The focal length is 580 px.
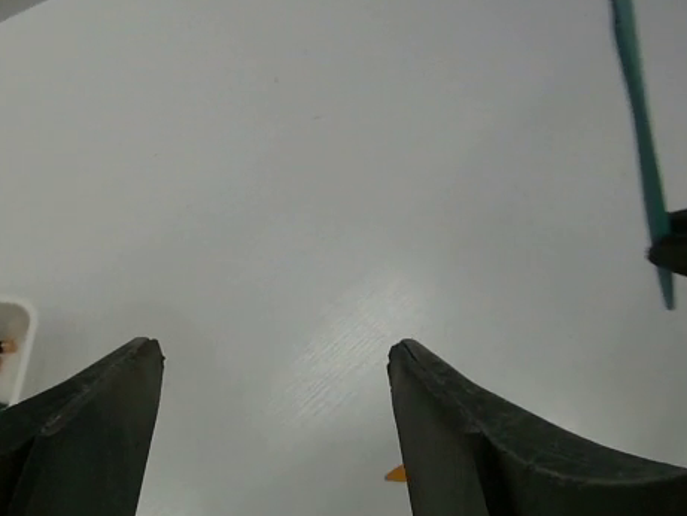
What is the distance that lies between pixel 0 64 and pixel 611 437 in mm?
539

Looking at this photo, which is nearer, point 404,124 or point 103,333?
point 103,333

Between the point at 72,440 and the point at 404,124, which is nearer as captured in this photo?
the point at 72,440

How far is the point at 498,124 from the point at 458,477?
0.476 meters

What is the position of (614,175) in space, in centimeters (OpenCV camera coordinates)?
(23.3, -7.1, 52.4)

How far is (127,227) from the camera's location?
0.409 meters

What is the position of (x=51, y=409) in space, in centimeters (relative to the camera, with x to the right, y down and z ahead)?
(-4.7, 2.5, 9.0)

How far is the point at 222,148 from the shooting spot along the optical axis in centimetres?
45.7

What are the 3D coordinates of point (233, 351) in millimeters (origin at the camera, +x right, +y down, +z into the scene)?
(-74, 62, 382)

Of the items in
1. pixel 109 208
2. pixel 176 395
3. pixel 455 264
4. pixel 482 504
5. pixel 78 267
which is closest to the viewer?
pixel 482 504

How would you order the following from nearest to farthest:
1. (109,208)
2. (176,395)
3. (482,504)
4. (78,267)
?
(482,504) < (176,395) < (78,267) < (109,208)

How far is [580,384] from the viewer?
0.422m

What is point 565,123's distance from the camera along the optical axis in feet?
1.780

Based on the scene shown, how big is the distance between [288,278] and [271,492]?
5.74 inches

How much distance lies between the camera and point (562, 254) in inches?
18.63

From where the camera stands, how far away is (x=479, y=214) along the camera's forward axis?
0.476m

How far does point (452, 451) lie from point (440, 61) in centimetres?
50.7

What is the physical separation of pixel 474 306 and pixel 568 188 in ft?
0.491

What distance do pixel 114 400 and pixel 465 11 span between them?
57.4 centimetres

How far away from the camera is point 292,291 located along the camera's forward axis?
411 mm

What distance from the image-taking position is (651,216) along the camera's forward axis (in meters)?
0.239

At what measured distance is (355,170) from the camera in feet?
1.547

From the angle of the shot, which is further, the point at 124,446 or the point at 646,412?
the point at 646,412
